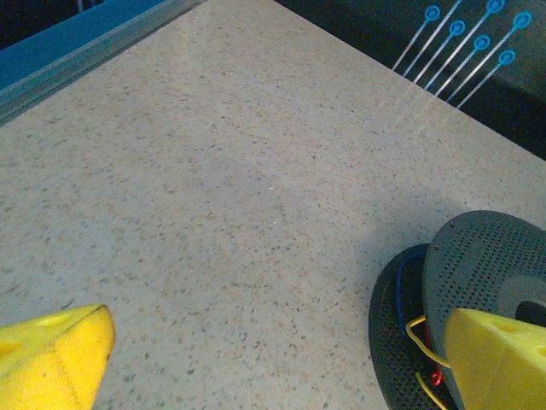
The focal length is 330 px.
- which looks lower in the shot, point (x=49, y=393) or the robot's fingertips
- Point (x=49, y=393) is lower in the shot.
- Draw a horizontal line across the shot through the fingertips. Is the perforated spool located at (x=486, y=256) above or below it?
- The perforated spool located at (x=486, y=256) appears above the fingertips in the shot.
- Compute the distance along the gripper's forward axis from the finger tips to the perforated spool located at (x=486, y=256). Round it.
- About 5 in.
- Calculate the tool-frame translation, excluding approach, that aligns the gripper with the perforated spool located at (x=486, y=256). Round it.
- You'd move 6 in right and 3 in down.
